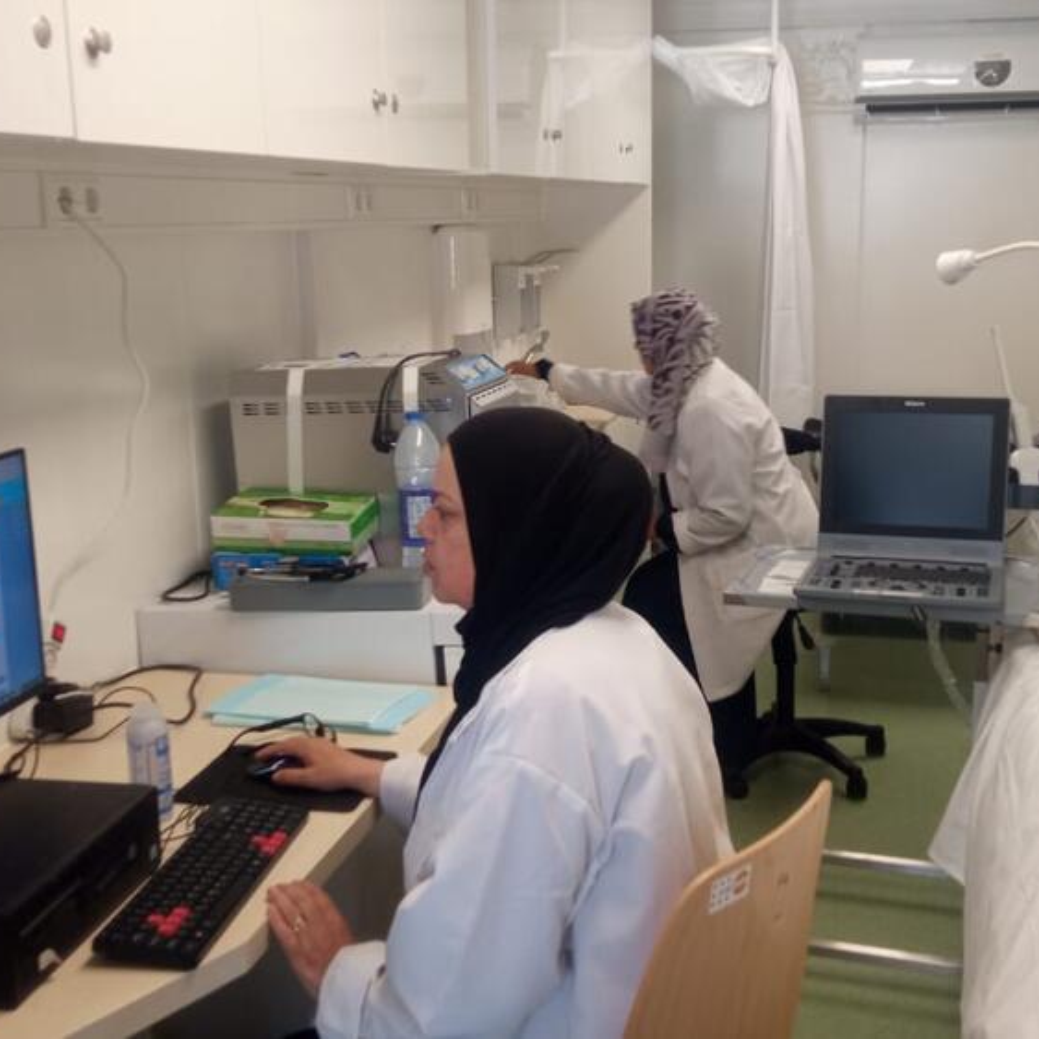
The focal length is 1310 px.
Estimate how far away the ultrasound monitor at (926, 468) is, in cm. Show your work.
Edge pixels: (822, 471), (1006, 470)
Physical size: about 37.0 cm
Size in the image = sqrt((1006 - 822)^2 + (471 - 470)^2) = 184 px
Depth = focal length * physical size / size in the image = 1310 * 37.0 / 184 = 263.4 cm
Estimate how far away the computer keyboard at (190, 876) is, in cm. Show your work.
Edge pixels: (272, 802), (131, 967)
Physical size: about 23.8 cm
Size in the image = sqrt((272 - 131)^2 + (967 - 802)^2) = 217 px
Depth = focal length * physical size / size in the image = 1310 * 23.8 / 217 = 143.7 cm
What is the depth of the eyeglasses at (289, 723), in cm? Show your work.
Edge pixels: (229, 740), (335, 733)
Physical size: about 15.7 cm
Size in the image = sqrt((335 - 229)^2 + (740 - 733)^2) = 106 px
Depth = focal length * physical size / size in the image = 1310 * 15.7 / 106 = 194.0 cm
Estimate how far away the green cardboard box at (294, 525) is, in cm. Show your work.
Edge pixels: (209, 520), (378, 525)
Physical size: about 29.3 cm
Size in the image = sqrt((378 - 209)^2 + (525 - 520)^2) = 169 px
Depth = focal length * physical size / size in the image = 1310 * 29.3 / 169 = 227.1 cm
